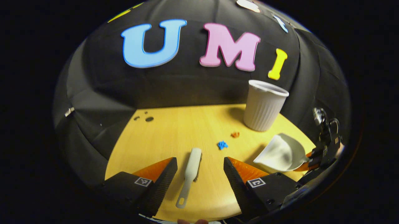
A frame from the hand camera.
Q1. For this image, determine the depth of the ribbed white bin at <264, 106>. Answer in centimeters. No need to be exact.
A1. about 37 cm

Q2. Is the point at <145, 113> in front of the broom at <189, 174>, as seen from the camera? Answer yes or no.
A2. no

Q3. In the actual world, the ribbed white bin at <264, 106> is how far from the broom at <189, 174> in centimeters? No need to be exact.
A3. about 42 cm

